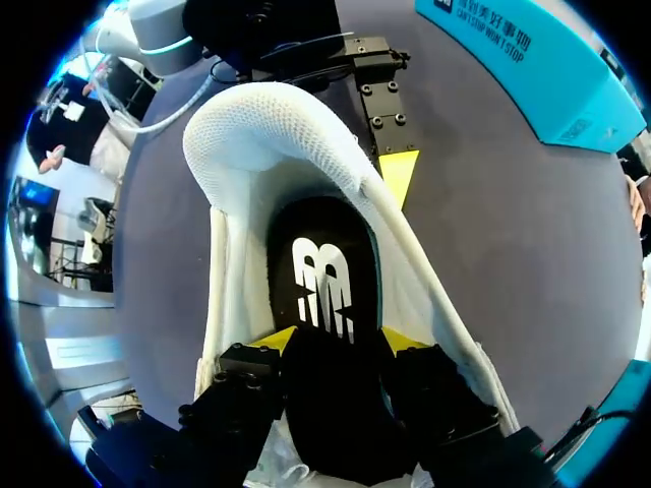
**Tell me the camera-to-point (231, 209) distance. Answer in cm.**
~6.9 centimetres

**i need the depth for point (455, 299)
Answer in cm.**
~13.0 centimetres

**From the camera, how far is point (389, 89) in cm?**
~8.6 centimetres

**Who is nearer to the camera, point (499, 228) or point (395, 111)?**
point (395, 111)

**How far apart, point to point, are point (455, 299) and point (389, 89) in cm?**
~13.7 centimetres

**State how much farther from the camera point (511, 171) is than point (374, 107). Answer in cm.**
~4.3 centimetres

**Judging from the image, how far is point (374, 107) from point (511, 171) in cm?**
~13.8 centimetres

